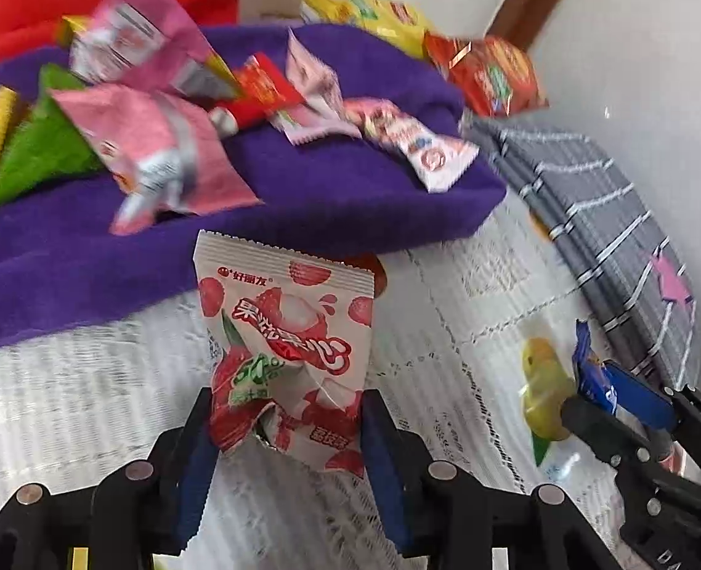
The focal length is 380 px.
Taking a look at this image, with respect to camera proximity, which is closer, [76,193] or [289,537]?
[289,537]

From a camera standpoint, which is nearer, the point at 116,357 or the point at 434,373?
the point at 116,357

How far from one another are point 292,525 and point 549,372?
0.173 m

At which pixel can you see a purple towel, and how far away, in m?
(61, 257), 0.107 m

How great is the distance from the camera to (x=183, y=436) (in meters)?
0.082

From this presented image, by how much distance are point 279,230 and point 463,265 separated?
0.403ft

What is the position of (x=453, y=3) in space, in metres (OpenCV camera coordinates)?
(0.180, -0.435, 0.456)

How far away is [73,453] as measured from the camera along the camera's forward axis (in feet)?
0.343

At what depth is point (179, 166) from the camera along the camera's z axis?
13.6 cm

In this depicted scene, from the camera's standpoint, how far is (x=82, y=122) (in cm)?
12.7

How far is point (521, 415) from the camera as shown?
18.5 cm

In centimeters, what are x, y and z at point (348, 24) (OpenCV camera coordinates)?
(0.8, -24.3, 29.5)

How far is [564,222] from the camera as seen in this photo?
0.272 metres

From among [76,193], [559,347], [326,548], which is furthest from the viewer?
[559,347]

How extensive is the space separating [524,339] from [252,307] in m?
0.173

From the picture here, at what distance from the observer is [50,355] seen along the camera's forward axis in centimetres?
11.8

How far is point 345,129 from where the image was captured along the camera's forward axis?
0.222 metres

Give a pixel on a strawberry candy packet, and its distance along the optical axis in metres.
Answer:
(289, 342), 0.115 metres

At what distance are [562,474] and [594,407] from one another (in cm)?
6.8
